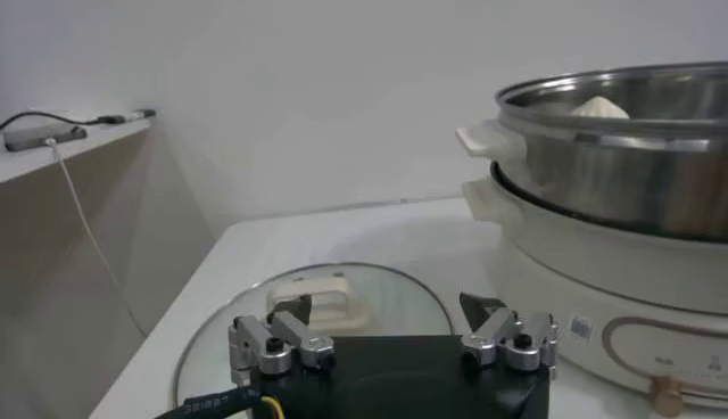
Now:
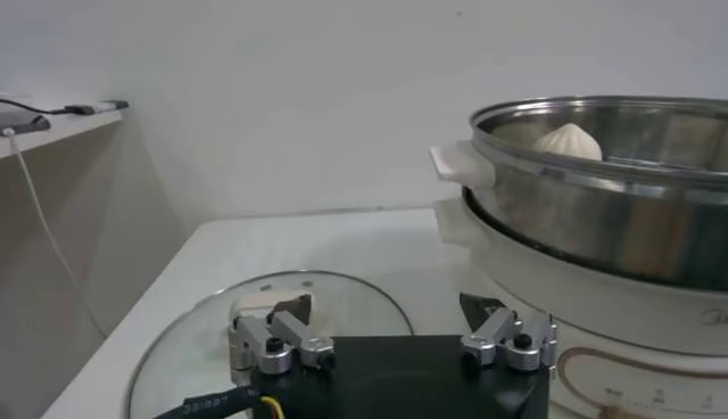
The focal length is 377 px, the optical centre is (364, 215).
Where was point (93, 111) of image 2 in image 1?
[124, 120]
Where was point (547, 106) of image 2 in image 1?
[574, 82]
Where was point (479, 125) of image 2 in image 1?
[505, 101]
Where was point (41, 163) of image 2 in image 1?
[80, 171]
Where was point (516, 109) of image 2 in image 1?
[542, 87]
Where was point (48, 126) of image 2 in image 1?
[85, 136]
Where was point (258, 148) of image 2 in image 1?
[282, 147]
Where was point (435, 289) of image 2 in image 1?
[466, 274]
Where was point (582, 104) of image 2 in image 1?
[610, 77]
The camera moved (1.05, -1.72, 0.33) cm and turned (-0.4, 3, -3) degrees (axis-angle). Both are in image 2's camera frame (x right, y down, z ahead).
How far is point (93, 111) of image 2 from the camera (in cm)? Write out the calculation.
Match in image 1: (124, 120)
Lens distortion: small
With the camera's turn undone = (124, 120) rotated by (0.4, -3, 3) degrees = (100, 100)
Parallax in y = 100 − 111 = -11 px
Pixels from centre = 100 − 215 = -115 px
Depth = (focal length × move down − pixels from centre × move ahead) ÷ parallax = (377 × (-1.72) − (-115) × 0.33) ÷ (-11) = (-648.44 − (-37.95)) ÷ (-11) = -610.49 ÷ (-11) = 55.5 cm
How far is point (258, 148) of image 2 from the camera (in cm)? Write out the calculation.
Match in image 1: (282, 147)
Lens distortion: small
With the camera's turn undone = (282, 147) rotated by (0.4, -3, 3) degrees = (265, 139)
Parallax in y = 139 − 148 = -9 px, too small to triangulate
Estimated depth ≈ 65.8 cm
